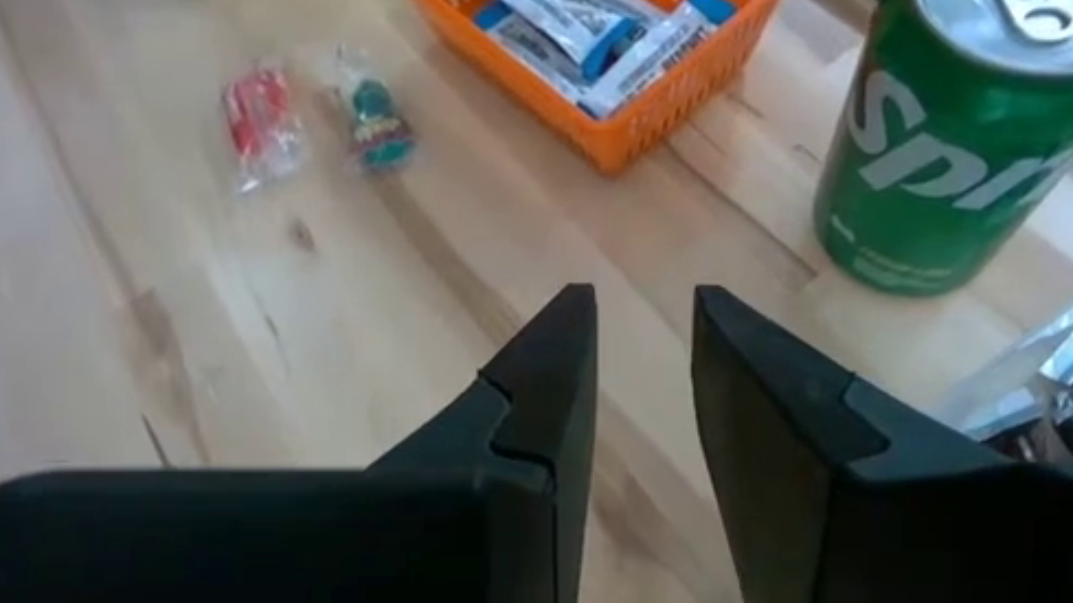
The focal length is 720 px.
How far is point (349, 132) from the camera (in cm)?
32.9
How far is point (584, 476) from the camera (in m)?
0.088
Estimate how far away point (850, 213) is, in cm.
23.6
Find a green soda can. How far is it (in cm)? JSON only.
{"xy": [997, 75], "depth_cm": 16.4}
